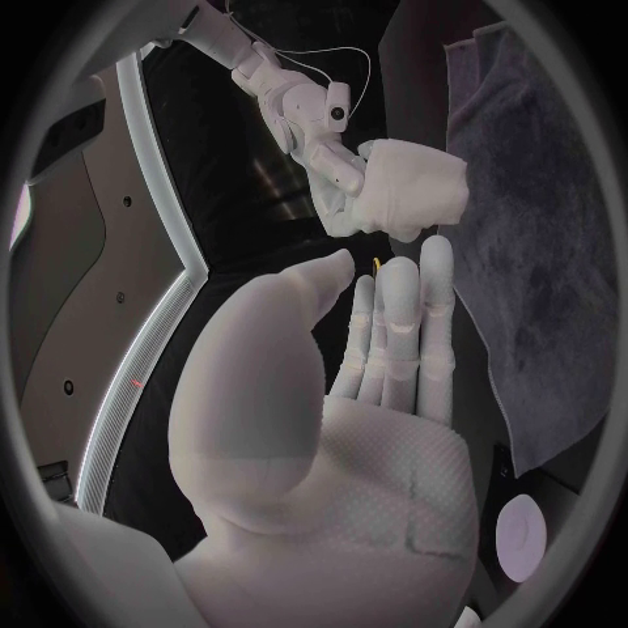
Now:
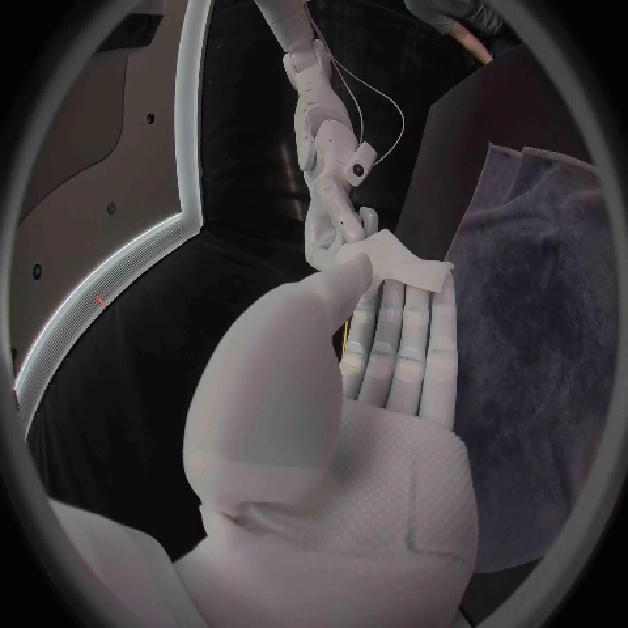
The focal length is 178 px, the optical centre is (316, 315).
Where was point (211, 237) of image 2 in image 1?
[220, 277]
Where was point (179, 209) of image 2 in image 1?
[183, 267]
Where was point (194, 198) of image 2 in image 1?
[192, 250]
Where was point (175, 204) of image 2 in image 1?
[178, 264]
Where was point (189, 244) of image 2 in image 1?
[201, 293]
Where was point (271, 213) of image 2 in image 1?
[268, 226]
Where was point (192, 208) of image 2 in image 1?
[194, 260]
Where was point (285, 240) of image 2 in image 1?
[289, 243]
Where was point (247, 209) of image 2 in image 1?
[245, 234]
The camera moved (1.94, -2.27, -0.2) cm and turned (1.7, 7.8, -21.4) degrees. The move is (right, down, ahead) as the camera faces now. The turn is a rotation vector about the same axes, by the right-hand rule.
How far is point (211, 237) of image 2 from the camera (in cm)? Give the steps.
Same point in image 1: (220, 277)
Lens distortion: too large to triangulate
Depth ≈ 138.1 cm
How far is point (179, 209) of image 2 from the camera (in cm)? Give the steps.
Same point in image 1: (183, 267)
Lens distortion: too large to triangulate
Depth ≈ 114.6 cm
